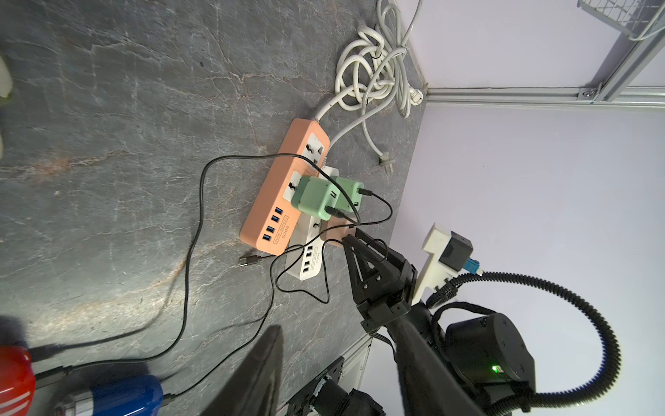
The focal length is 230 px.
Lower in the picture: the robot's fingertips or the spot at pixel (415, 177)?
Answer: the robot's fingertips
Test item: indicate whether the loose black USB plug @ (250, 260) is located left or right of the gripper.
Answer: left
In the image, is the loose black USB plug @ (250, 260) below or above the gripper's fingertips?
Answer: above
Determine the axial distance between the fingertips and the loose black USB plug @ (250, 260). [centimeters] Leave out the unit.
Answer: 17.0
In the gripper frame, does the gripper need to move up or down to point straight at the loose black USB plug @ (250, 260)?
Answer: down
